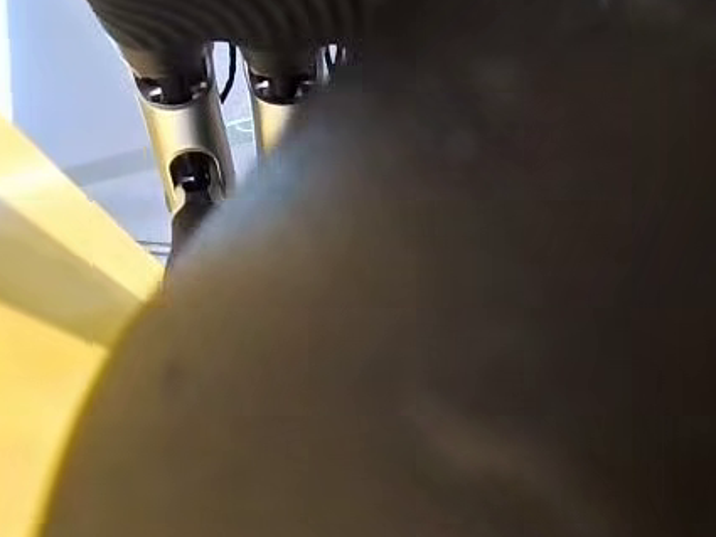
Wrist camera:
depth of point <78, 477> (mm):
107
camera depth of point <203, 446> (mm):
86
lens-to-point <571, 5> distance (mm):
67
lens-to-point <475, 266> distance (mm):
68
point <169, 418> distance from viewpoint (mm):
94
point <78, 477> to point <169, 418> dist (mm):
34
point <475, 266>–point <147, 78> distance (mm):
84
